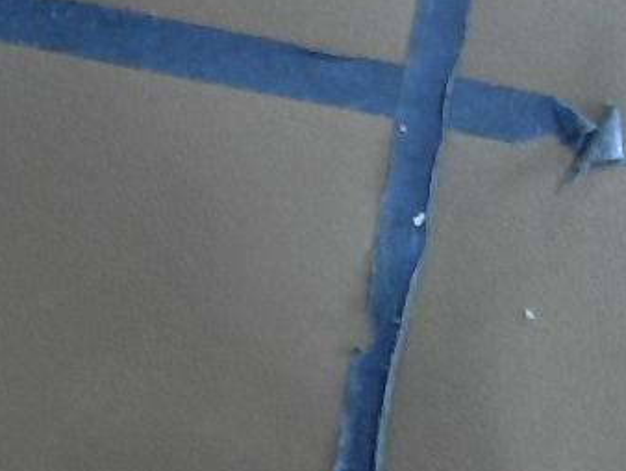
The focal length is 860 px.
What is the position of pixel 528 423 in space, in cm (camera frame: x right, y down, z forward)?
(4.0, 3.5, 16.6)

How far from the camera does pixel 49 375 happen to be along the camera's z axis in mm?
153

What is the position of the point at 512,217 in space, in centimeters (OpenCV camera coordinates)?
(3.7, -0.3, 16.7)

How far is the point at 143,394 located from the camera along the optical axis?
0.156 m

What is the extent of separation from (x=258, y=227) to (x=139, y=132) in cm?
2.8

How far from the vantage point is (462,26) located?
0.167 m

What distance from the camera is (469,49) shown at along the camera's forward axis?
0.167 m

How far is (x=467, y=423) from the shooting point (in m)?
0.164

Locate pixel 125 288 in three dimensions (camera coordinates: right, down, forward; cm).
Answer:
(-3.5, 1.0, 15.6)

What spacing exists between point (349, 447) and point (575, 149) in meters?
0.071

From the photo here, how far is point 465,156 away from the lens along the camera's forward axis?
0.166m

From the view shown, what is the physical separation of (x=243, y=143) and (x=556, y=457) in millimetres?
83

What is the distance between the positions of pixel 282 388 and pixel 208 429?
0.051 feet

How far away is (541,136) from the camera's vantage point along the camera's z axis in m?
0.168

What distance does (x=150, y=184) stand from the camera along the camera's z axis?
0.157m

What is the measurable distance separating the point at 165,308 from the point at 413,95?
61mm

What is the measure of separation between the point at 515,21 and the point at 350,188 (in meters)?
0.045

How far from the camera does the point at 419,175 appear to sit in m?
0.165
